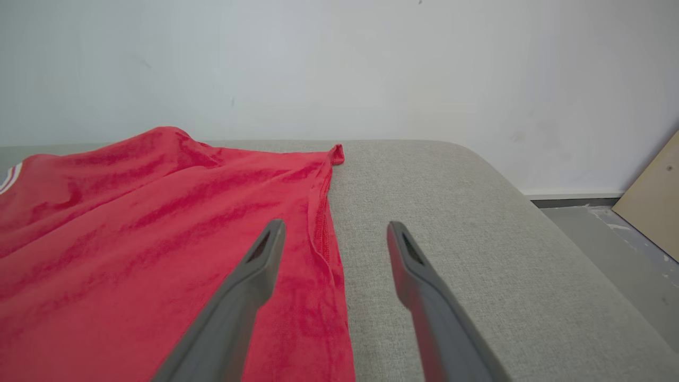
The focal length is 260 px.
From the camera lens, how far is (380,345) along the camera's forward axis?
17.9 cm

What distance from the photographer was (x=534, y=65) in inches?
22.08

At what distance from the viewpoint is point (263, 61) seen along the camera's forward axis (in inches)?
20.16

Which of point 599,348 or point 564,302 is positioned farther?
point 564,302

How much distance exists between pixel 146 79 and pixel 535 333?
712mm

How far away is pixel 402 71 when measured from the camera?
0.547m

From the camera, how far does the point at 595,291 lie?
237mm

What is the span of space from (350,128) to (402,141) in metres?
0.197

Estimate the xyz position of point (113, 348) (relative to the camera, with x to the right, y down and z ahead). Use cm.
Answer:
(-14.5, 8.8, 16.1)

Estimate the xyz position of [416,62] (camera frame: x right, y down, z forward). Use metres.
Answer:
(0.158, -0.308, 0.538)

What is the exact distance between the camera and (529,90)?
1.957 feet

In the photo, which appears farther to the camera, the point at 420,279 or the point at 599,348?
the point at 599,348

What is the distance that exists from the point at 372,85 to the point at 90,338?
578 mm

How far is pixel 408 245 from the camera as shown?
0.311 feet

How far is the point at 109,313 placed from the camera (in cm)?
17.7

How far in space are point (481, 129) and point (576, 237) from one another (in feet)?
1.571

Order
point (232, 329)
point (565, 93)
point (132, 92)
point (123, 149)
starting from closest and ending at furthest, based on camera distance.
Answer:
point (232, 329)
point (123, 149)
point (132, 92)
point (565, 93)

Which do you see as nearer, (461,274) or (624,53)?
(461,274)

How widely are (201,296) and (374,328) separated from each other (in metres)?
0.128

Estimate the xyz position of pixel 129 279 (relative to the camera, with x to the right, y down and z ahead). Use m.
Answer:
(-0.161, 0.053, 0.196)

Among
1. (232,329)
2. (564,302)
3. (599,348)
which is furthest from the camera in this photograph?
(564,302)

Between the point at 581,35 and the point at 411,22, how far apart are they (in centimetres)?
38.1

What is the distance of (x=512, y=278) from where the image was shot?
235 millimetres
